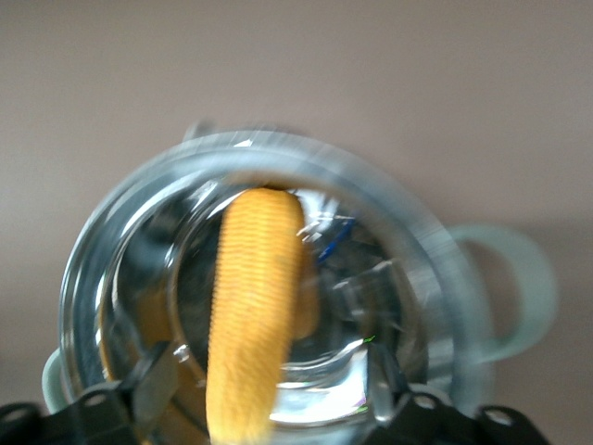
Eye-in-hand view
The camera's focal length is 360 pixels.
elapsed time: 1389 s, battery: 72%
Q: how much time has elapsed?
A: 1389 s have elapsed.
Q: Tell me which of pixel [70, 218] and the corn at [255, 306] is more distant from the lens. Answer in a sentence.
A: Given pixel [70, 218] and the corn at [255, 306], the farther one from the lens is pixel [70, 218].
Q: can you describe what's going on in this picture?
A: a shiny metal pot with pale green handles sits on a plain brownish surface, with an ear of yellow corn in or above it. dark gripper parts poke in from the bottom edge, and the whole shot is a bit blurry.
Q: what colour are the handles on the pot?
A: pale green
